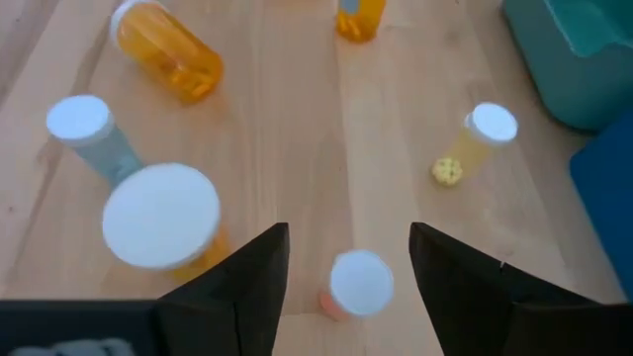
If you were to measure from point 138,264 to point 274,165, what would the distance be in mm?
115

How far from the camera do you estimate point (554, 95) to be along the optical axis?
0.830 ft

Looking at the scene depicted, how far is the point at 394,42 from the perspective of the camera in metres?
0.290

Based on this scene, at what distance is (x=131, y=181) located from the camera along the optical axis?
0.132m

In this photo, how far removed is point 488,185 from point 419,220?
6.3 cm

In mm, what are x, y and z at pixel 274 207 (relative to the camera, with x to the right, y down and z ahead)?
(-27, 17, 204)

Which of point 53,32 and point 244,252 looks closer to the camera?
point 244,252

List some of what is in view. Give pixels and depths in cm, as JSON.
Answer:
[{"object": "slim yellowish bottle", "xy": [477, 140], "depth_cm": 17.8}, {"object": "small pinkish bottle", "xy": [358, 283], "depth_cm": 12.7}]

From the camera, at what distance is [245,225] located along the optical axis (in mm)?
196

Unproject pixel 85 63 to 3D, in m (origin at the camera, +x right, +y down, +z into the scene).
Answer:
(-0.176, -0.088, 0.240)

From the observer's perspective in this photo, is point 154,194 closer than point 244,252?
No

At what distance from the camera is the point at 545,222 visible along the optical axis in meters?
0.220

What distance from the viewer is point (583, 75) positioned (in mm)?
226

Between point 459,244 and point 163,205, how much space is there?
110 millimetres

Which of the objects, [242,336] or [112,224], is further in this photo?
[112,224]

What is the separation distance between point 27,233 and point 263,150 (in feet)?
0.473

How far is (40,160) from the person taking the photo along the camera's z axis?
20.1 centimetres

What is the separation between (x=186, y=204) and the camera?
131mm
